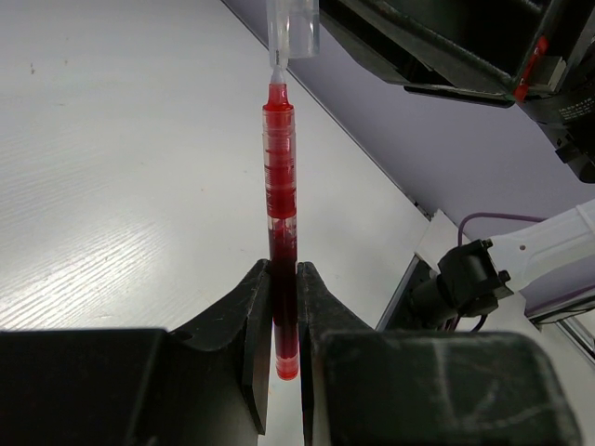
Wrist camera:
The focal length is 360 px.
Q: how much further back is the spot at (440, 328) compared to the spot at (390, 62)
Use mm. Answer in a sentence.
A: My estimate is 431 millimeters.
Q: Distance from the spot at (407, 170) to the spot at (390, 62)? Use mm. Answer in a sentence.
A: I get 684 millimeters.
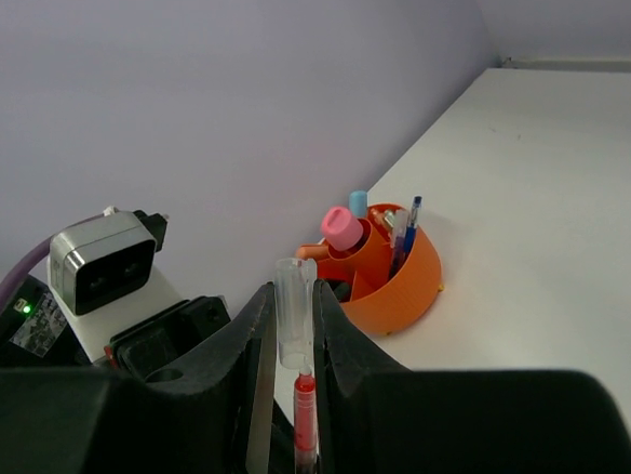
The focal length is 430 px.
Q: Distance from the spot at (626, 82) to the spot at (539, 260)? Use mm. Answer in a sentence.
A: I get 291 millimeters.
